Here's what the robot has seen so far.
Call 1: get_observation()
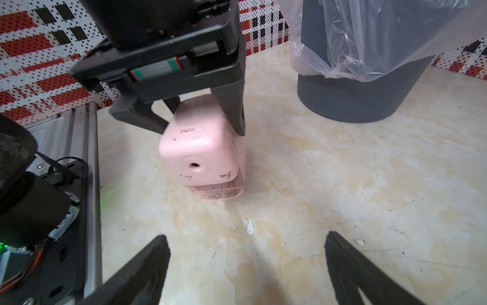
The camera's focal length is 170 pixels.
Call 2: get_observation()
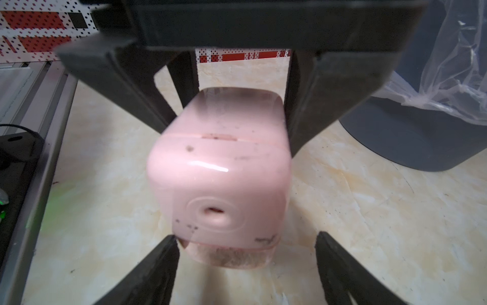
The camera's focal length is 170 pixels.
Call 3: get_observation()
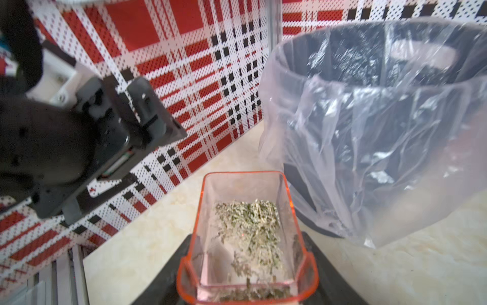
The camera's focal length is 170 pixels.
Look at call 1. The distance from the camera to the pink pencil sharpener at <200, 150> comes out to 0.122m.
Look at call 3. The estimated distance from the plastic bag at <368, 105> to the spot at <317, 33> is 0.207m.
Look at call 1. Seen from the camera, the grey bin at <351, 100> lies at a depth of 0.272m.
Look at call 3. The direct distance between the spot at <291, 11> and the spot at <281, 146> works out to 0.485m.
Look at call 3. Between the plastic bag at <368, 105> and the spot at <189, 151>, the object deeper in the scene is the spot at <189, 151>.
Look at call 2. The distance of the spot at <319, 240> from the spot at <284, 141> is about 0.062m.
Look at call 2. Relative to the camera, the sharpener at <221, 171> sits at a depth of 0.054m.
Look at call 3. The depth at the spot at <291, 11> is 0.516m.
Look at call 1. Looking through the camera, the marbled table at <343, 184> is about 0.228m away.
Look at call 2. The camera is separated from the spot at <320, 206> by 0.184m.
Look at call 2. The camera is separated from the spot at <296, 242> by 0.156m.
